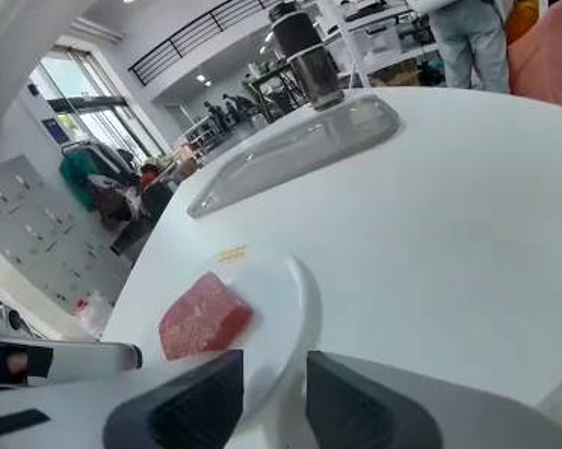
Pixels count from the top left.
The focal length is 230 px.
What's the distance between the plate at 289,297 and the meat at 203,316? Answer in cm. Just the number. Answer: 5.8
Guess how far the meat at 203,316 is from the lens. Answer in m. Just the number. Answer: 0.137
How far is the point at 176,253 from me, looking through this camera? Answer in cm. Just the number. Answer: 29.7
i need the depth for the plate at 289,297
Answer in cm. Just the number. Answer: 13.5
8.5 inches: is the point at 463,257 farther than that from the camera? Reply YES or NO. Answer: NO
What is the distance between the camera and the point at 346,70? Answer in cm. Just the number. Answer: 177.7
